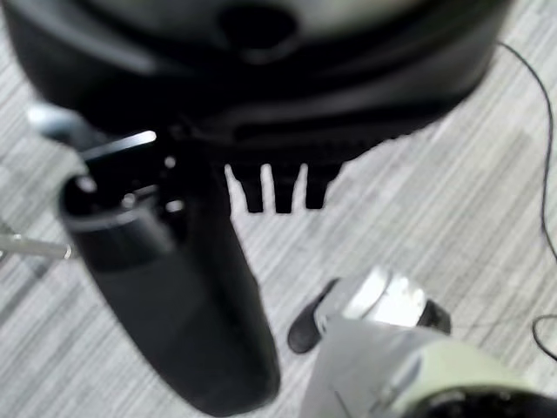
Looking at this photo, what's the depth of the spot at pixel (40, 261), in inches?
Approx. 24 in.
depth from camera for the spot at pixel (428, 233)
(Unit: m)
Approx. 0.62 m.
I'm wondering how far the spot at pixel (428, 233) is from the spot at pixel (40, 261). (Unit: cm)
Approx. 92 cm.
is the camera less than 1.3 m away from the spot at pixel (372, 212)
Yes.
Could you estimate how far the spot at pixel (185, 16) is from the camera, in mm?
Approx. 43 mm.
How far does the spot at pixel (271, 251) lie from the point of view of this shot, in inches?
Approx. 25 in.
